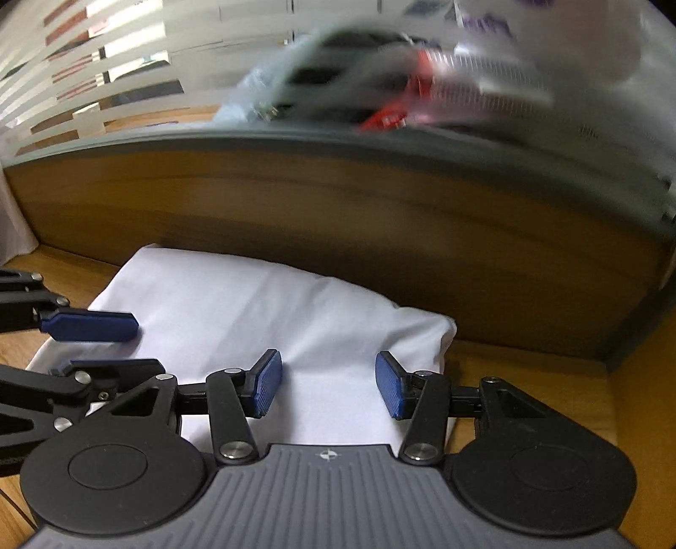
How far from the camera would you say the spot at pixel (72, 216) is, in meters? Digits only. 0.215
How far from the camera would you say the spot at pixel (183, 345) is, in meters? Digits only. 0.156
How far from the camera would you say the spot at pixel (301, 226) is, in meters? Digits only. 0.168
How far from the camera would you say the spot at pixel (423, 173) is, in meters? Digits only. 0.124
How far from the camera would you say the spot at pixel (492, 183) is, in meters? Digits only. 0.116
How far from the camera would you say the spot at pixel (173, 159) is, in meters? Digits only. 0.149
